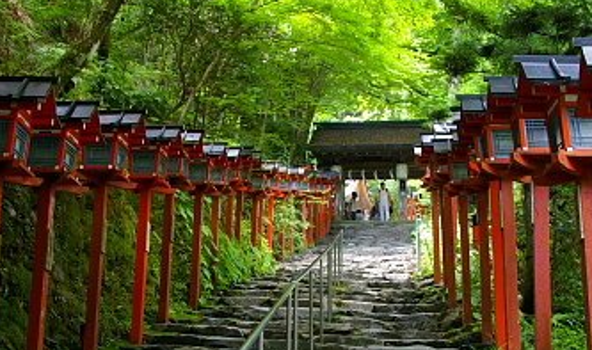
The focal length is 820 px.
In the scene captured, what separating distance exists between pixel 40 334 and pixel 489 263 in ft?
15.4

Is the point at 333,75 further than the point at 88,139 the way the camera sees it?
Yes

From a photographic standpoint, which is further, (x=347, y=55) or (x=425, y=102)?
(x=425, y=102)

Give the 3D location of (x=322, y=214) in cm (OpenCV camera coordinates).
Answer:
(84, 122, 2547)

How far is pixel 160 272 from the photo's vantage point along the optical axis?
10.8 meters

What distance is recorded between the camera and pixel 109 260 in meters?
10.6

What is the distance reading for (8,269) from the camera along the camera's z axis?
27.3ft

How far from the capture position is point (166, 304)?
1040 cm

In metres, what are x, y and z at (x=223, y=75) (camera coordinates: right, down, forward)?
(-1.31, -1.81, 15.32)

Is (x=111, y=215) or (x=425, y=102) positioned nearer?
(x=111, y=215)

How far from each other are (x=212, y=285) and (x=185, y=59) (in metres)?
4.25

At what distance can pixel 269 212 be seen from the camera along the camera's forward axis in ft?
59.2

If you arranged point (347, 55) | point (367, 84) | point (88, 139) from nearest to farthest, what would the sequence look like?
point (88, 139)
point (347, 55)
point (367, 84)

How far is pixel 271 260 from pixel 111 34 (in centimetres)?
535

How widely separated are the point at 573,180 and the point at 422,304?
22.4ft

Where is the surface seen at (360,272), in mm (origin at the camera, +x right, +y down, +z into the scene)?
(1273, 1943, 16115)

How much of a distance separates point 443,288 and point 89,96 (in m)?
6.04

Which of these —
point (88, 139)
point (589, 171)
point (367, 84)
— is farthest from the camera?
point (367, 84)

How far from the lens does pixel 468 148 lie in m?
9.67

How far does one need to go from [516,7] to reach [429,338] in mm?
3989

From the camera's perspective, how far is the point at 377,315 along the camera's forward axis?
11143 millimetres

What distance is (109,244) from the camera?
10.8 m

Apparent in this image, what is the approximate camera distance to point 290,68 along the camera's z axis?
16.0 meters
